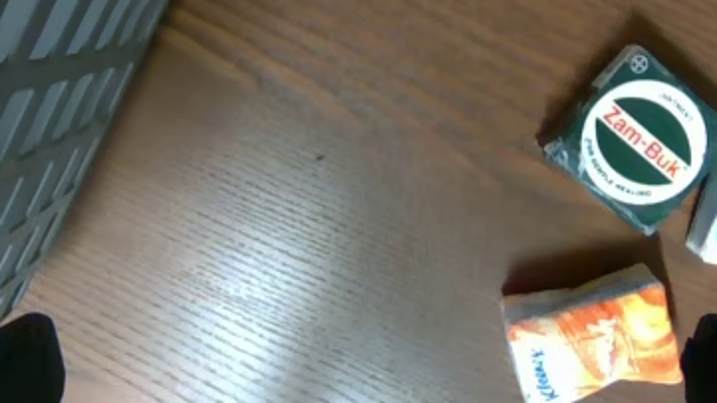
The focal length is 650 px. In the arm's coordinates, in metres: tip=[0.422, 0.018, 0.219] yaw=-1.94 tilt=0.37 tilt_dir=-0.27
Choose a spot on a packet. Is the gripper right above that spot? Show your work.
Packet: at (588, 332)
Going straight down, the gripper lands at: (381, 153)
Gap right in the image ≈ 0.094 m
Gap up in the image ≈ -0.075 m
Image right, in the arm's axes = (cos(yaw), sin(yaw)) = (cos(-1.94), sin(-1.94)) = (-0.361, -0.933)
Image up, in the arm's axes = (-sin(yaw), cos(yaw)) = (0.933, -0.361)
Move = gap right * image right + gap up * image up = 0.094 * (-0.361, -0.933) + (-0.075) * (0.933, -0.361) = (-0.104, -0.061) m
New position = tip + move = (0.422, 0.018) + (-0.104, -0.061) = (0.318, -0.043) m
Distance to move = sqrt((-0.104)^2 + (-0.061)^2) = 0.121 m
Lined up (within 0.02 m)? 0.121 >= 0.02, so no
